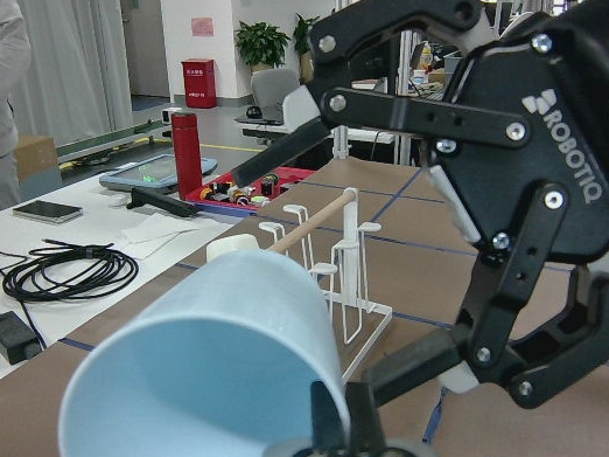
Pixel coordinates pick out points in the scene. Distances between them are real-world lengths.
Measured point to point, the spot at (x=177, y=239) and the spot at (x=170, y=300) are 105.5 cm apart.
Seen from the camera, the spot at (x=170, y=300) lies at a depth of 16.0 cm.
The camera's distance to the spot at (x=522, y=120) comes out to 16.9 cm.
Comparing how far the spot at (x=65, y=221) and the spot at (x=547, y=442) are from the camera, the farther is the spot at (x=65, y=221).
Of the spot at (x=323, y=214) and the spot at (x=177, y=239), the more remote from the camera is the spot at (x=177, y=239).
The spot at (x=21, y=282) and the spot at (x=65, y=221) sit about 31.7 cm from each other.
